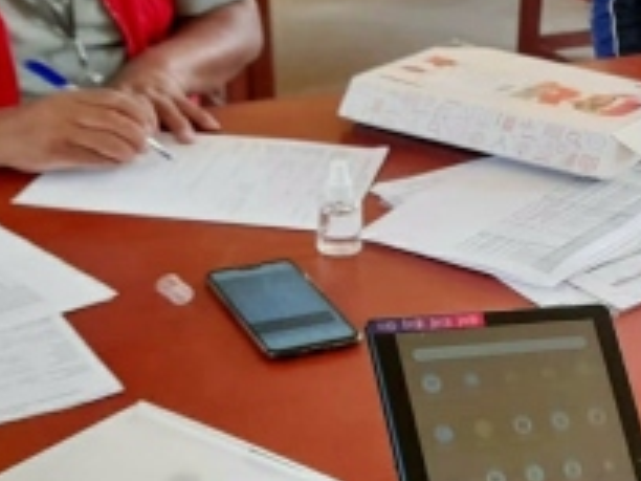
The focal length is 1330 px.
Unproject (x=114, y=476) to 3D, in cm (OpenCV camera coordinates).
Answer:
(-13, 15, 90)

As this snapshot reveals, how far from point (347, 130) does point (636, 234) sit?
382 mm

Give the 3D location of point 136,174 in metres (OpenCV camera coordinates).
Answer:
(-0.18, -0.07, 1.36)

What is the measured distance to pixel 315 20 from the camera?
388 centimetres

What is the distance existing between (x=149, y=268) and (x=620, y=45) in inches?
50.1

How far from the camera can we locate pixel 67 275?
1.18 meters

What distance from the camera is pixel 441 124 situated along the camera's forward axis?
140 cm

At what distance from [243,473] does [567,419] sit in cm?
22

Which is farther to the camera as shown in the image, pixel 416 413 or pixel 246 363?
pixel 246 363

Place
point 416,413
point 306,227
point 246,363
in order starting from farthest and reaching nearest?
point 306,227 > point 246,363 > point 416,413

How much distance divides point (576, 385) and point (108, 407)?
342 mm

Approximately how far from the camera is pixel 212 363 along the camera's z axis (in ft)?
3.48

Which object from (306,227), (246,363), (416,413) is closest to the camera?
(416,413)

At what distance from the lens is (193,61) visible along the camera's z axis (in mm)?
1720

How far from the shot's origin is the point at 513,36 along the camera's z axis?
12.4 ft

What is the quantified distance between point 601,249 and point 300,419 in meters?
0.36

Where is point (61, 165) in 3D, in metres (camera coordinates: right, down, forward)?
(-0.25, -0.07, 1.35)

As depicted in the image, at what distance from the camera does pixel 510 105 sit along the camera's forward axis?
4.52ft

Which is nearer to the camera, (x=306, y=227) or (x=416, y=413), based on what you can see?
(x=416, y=413)

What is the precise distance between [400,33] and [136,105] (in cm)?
248

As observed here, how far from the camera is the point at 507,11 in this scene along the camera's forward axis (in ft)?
13.0

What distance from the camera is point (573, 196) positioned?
51.0 inches
